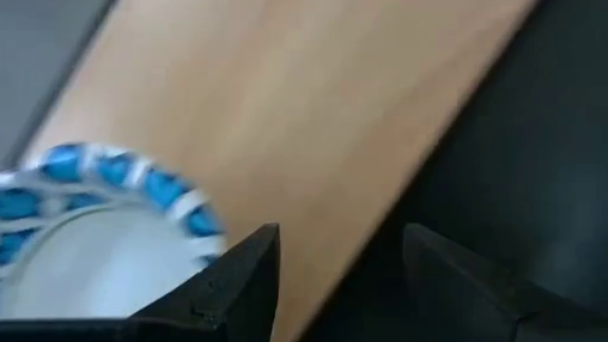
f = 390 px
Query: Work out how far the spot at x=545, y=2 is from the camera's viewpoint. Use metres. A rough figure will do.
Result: 0.20 metres
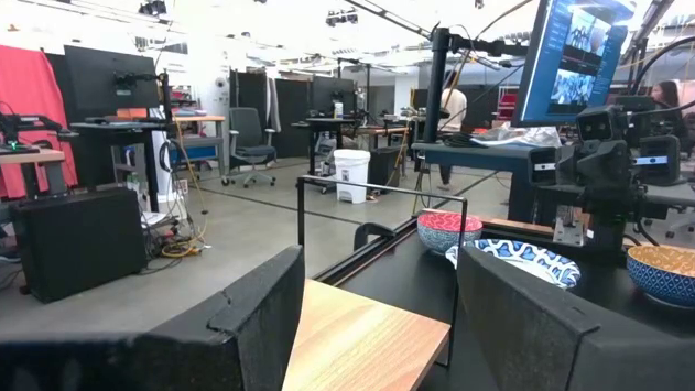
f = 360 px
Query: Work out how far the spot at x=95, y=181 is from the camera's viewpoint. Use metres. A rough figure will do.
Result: 3.43 metres
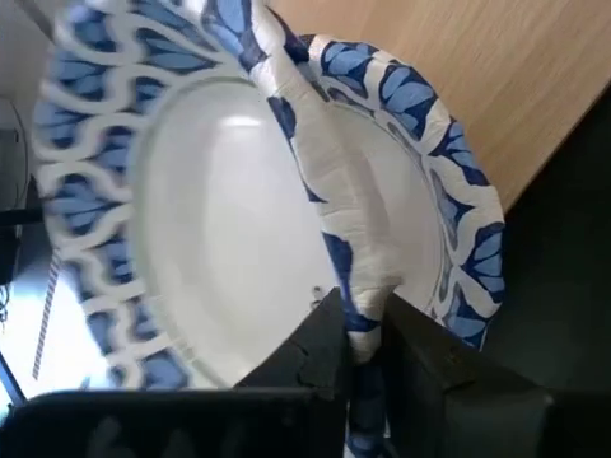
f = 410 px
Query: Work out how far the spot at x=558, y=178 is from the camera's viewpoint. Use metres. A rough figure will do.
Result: 0.20 metres
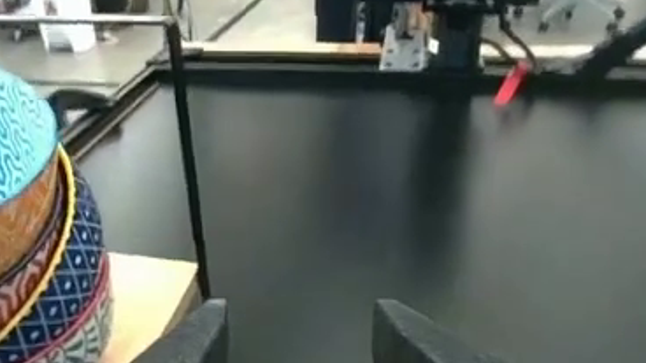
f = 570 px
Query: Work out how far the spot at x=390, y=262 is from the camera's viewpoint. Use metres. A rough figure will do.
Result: 0.39 metres
